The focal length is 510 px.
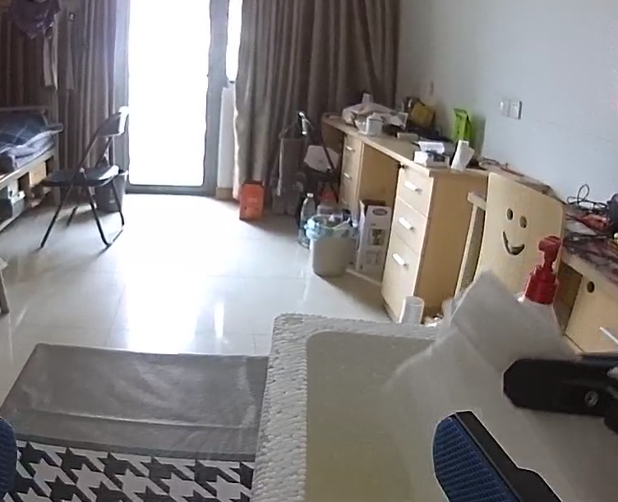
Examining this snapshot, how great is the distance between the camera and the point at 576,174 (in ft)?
5.94

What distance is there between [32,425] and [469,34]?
286.3cm

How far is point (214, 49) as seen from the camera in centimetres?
360.4

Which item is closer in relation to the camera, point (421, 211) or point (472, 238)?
point (472, 238)

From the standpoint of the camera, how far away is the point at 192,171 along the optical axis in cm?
389.6

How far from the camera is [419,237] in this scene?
2.02 m

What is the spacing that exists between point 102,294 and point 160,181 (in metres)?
1.84

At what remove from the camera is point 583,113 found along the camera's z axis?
1.74m

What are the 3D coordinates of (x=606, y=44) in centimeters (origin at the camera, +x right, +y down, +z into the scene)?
(115.3, -76.8, 156.3)

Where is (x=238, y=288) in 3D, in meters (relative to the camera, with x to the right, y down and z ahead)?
(-0.342, 0.185, 2.459)

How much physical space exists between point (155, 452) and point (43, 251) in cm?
257.2

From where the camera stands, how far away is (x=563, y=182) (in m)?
1.89

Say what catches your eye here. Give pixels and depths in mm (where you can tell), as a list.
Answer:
- sheet [475,354]
- houndstooth cloth [130,499]: 324 mm

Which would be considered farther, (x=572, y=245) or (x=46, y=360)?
(x=572, y=245)

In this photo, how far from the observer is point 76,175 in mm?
2760

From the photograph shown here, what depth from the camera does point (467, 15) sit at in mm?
2606

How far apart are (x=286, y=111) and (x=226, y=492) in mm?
3535

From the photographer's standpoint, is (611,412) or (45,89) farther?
(45,89)
